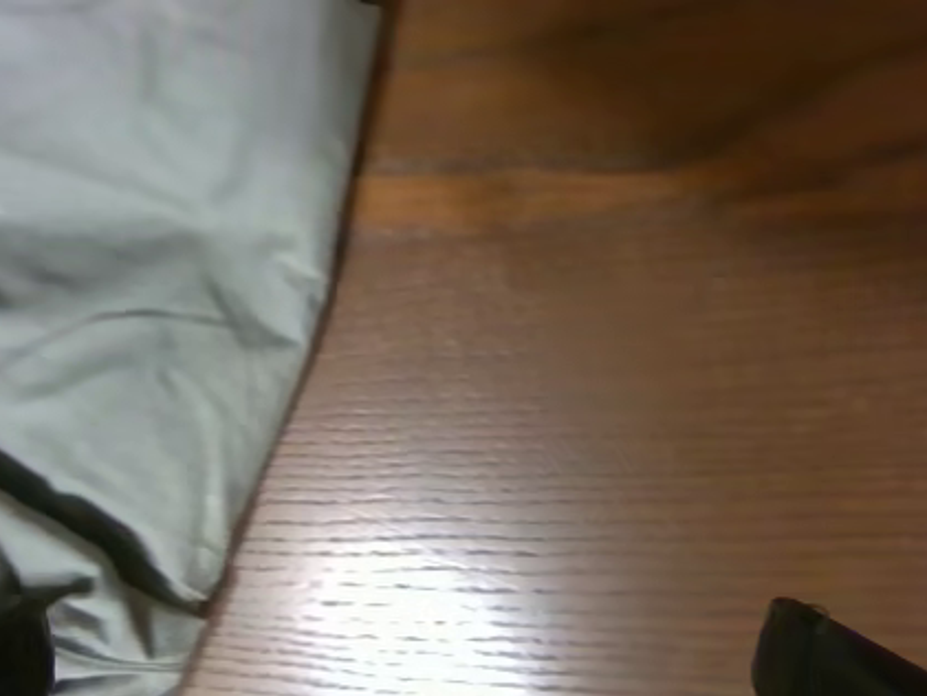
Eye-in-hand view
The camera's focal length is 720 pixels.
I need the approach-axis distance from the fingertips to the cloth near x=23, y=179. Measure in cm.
I'd say 15.9 cm.
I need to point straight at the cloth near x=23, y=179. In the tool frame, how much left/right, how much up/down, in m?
Move 0.120 m left and 0.040 m up.
